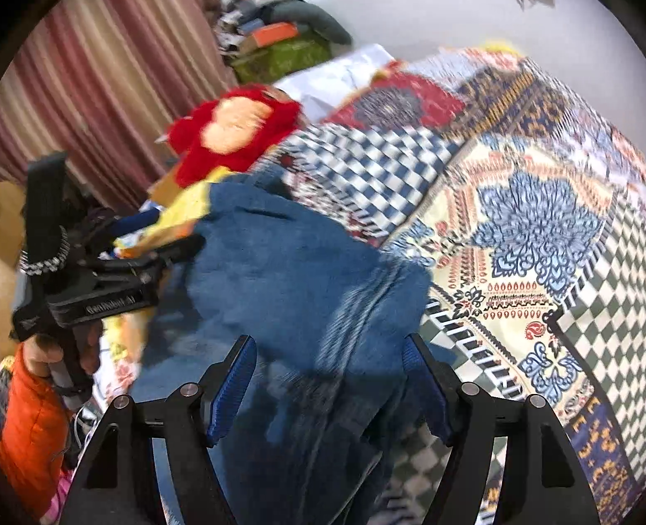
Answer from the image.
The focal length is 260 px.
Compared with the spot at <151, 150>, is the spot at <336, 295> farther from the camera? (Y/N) N
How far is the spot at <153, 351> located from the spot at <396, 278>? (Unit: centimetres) 20.3 centimetres
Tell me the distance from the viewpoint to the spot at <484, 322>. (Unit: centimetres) 14.9 centimetres
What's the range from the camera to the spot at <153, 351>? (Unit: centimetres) 17.5 centimetres
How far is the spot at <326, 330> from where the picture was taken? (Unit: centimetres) 11.9 centimetres
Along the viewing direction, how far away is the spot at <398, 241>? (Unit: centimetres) 24.0 centimetres
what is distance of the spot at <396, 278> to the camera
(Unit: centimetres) 14.2 centimetres
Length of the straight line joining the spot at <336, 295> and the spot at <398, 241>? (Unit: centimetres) 13.2 centimetres
